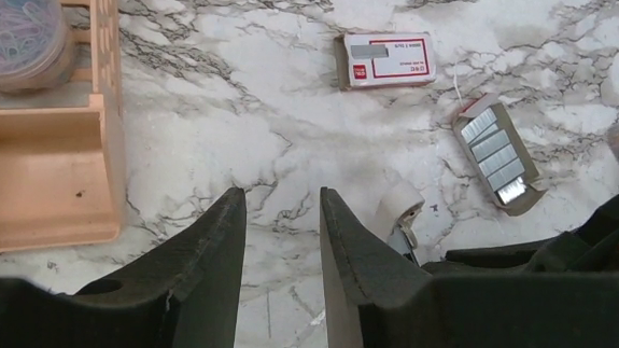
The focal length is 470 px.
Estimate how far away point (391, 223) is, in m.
0.29
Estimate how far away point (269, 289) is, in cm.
30.5
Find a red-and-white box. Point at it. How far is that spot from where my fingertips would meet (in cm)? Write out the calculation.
Where the fingertips would meet: pixel (281, 198), depth ≈ 14.9 cm
Red-and-white box: pixel (384, 58), depth ≈ 32.7 cm
Ahead = object depth - fingertip depth = 32.7 - 14.9 = 17.8 cm
Right of the fingertips ≈ 6.3 cm
Down from the fingertips ≈ -7.5 cm
Total distance = √(ahead² + right² + down²) = √(17.8² + 6.3² + (-7.5)²) = 20.3 cm
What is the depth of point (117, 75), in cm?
28.5
